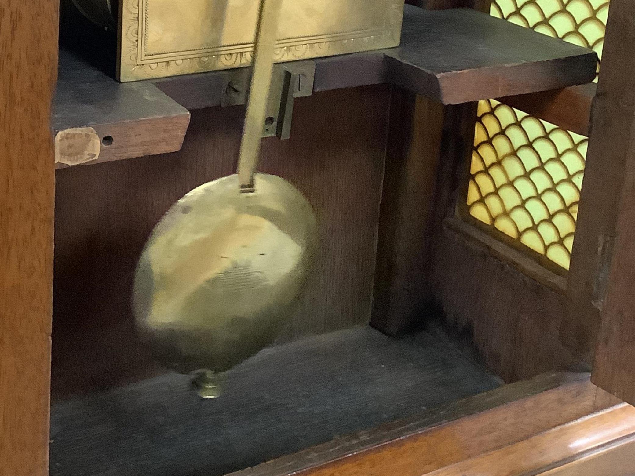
What is the distance between the camera and the wooden shelf inside case seen at [409, 65]?
(1) 334 mm (2) 502 mm (3) 222 mm (4) 148 mm
Answer:
2
